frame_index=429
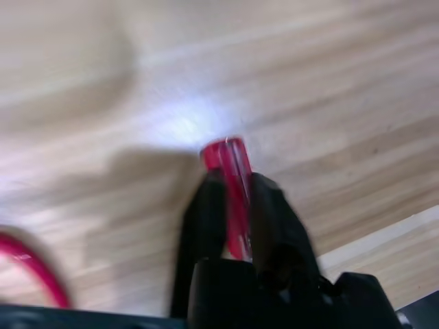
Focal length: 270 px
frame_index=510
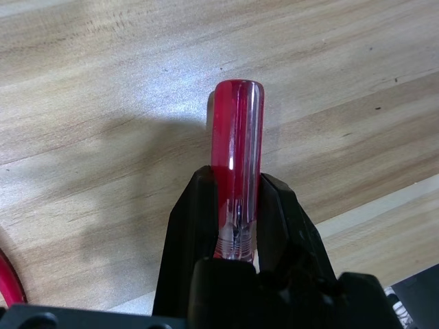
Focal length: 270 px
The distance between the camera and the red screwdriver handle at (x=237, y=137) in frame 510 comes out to 108 mm.
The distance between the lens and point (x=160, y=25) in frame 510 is 123 mm.
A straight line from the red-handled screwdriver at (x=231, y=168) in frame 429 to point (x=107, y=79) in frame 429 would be 85 mm long.
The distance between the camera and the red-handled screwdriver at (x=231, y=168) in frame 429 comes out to 125 mm.
